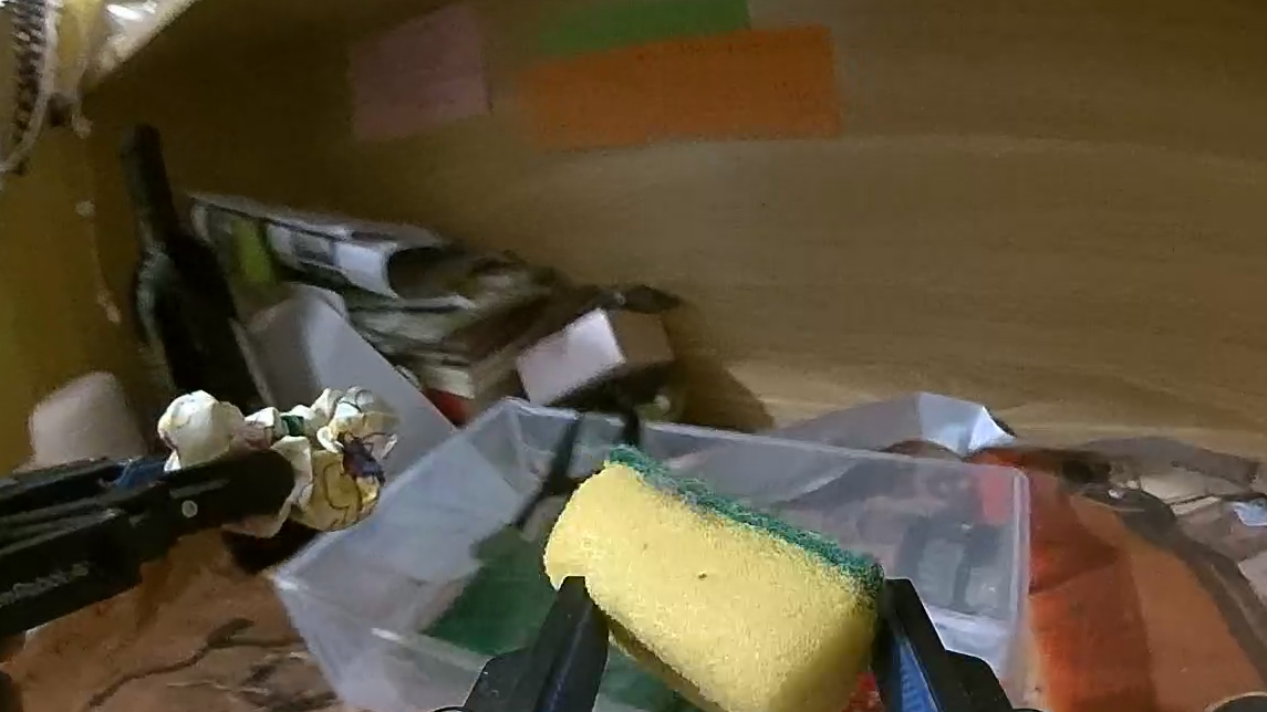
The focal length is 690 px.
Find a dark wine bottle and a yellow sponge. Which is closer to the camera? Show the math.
Dark wine bottle: at (183, 300), depth ~ 29.6 cm
Yellow sponge: at (754, 615), depth ~ 10.4 cm
Compare the depths: 10.4 < 29.6
Closer to the camera: yellow sponge
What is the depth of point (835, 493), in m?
0.300
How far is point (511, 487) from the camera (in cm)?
34.2
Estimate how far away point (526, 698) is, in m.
0.082
